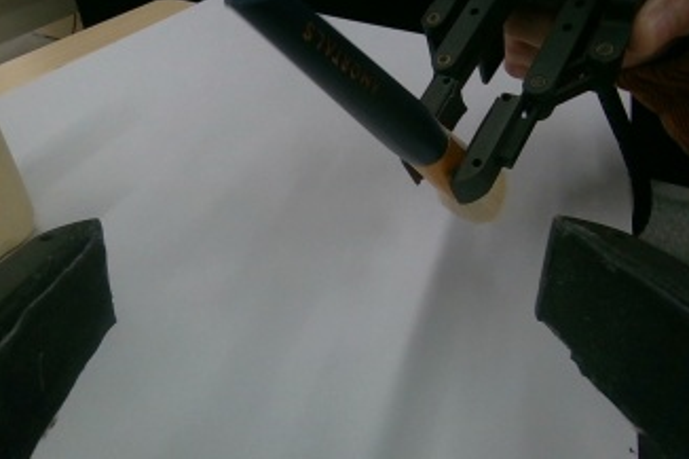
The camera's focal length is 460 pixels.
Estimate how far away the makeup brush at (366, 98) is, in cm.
12.4
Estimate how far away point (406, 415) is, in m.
0.202
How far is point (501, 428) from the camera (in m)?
0.199
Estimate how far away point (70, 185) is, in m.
0.317
